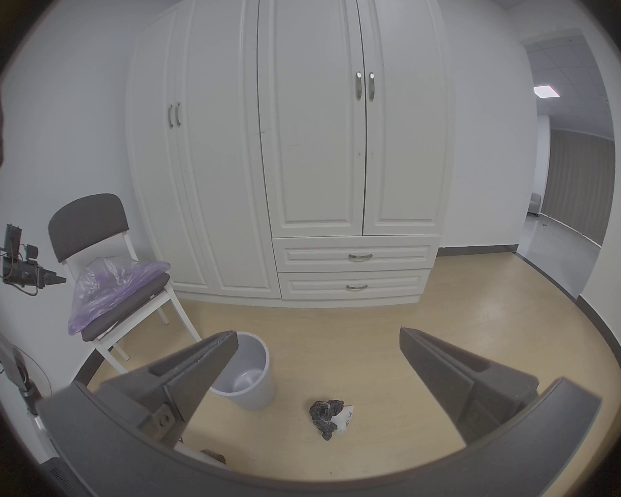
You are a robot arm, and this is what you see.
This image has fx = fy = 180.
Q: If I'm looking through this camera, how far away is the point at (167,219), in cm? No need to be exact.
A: 76
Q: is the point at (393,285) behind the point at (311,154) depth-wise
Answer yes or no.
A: yes
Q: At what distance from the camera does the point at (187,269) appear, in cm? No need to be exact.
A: 91
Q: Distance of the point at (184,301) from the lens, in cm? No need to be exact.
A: 103
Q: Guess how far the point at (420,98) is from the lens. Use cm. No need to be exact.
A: 47
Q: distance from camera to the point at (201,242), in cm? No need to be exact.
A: 81
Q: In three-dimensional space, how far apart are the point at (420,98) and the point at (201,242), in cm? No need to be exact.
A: 117
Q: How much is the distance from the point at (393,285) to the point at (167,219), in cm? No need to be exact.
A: 124
